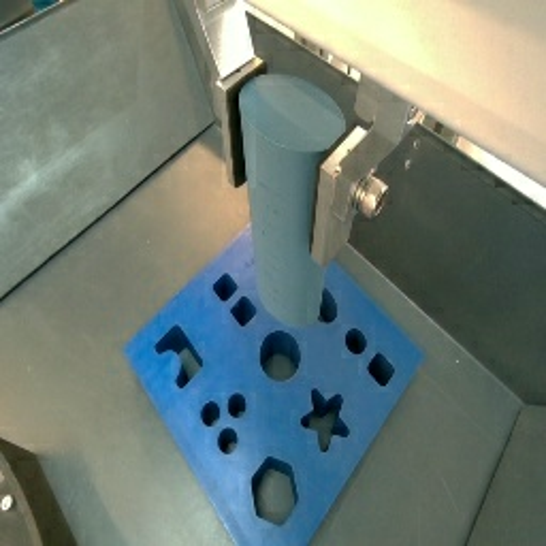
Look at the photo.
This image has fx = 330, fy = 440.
(1) For this photo, is the spot at pixel (288, 259) or the spot at pixel (412, 523) closer to the camera?
Solution: the spot at pixel (288, 259)
(2) Would you say the spot at pixel (517, 248) lies more than 20 centimetres from where the camera is? Write 1 for yes and 0 for no.
Solution: 1
(3) Given 20 centimetres, is the spot at pixel (246, 416) nearer the camera than that? Write 1 for yes and 0 for no.
Solution: 0
(4) How far off is the spot at pixel (207, 374) from whoever took this picture? No need to be exact. Write numbers in words.
Solution: thirty-four centimetres
(5) Quick one: depth of the spot at pixel (357, 500)? No need to be exact. Write numbers in words.
Solution: thirty-four centimetres
(6) how far away is the spot at pixel (207, 374) from the spot at pixel (246, 416)
No need to be exact. Write numbers in words.
Solution: five centimetres
(7) At what distance from the camera does the spot at pixel (463, 280) appear? No need to be exact. Write numbers in words.
Solution: thirty-six centimetres
